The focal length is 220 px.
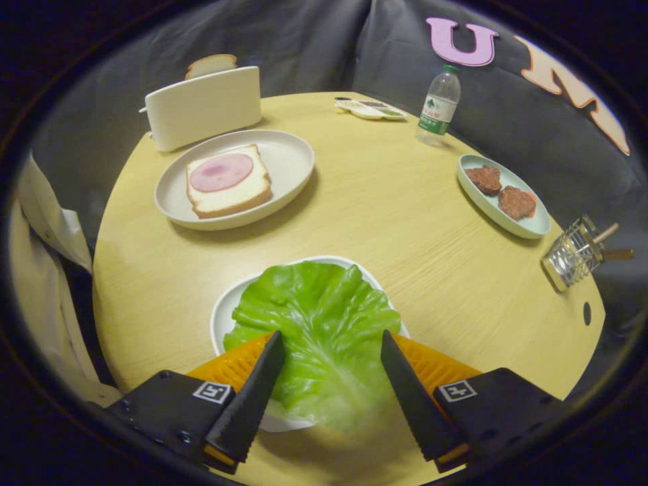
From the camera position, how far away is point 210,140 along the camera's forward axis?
10.79 inches

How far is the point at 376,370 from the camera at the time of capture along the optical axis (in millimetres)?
119

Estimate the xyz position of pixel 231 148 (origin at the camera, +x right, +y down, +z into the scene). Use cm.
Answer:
(-14.7, -16.9, 29.6)

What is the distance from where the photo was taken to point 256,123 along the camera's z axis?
1.286ft

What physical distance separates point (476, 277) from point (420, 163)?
0.770 feet

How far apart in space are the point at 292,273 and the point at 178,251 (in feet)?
0.449

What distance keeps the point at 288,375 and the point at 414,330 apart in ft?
0.359

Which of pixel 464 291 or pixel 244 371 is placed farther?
pixel 464 291

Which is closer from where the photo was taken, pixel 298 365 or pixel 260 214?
pixel 298 365

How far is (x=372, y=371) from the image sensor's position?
4.68 inches

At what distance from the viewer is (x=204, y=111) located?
0.279 metres

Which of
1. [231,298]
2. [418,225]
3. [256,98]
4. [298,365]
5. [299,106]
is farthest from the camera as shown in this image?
[299,106]

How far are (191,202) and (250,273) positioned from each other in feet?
0.400

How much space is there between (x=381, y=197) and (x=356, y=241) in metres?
0.085

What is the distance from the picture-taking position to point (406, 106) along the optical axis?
612 mm

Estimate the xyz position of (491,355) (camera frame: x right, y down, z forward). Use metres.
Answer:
(0.158, 0.123, 0.139)

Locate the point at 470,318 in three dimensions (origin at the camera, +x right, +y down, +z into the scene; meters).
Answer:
(0.139, 0.082, 0.165)

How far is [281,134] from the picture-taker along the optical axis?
289mm

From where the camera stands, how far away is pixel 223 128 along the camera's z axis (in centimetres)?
33.5

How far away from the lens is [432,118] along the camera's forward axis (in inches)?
12.86

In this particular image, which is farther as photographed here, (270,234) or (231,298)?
(270,234)

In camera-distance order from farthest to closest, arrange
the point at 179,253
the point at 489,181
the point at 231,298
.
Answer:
the point at 489,181 > the point at 179,253 > the point at 231,298

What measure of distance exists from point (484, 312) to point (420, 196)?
18.5 cm
